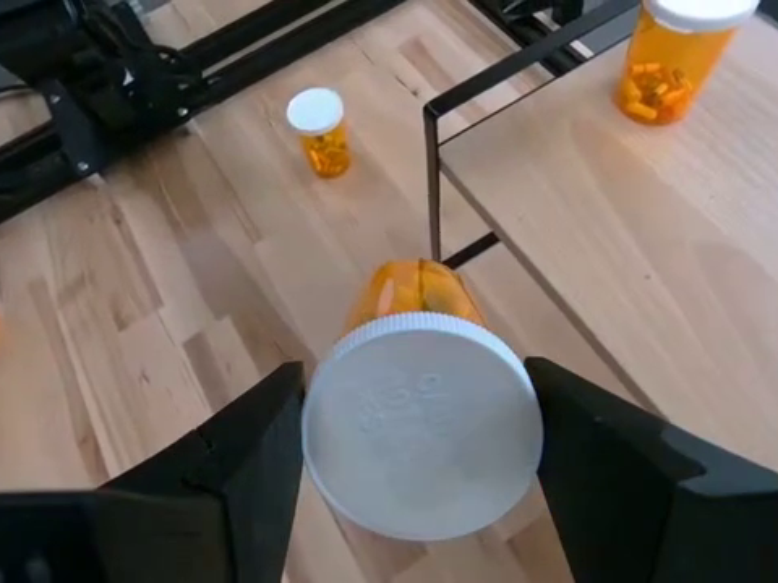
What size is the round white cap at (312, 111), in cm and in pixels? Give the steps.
True size ≈ 4.4 cm
Opposite edges: (287, 111), (342, 111)
Size in the image = 342 - 287 = 55 px
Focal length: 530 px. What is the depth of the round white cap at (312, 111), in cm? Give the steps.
Depth = focal length · true size / size in the image = 530 · 4.4 / 55 = 42.4 cm
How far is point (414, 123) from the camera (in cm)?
48.1
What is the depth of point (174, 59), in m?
0.522
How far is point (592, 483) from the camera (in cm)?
7.6
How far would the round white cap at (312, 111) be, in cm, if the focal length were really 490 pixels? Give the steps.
Depth = focal length · true size / size in the image = 490 · 4.4 / 55 = 39.2 cm
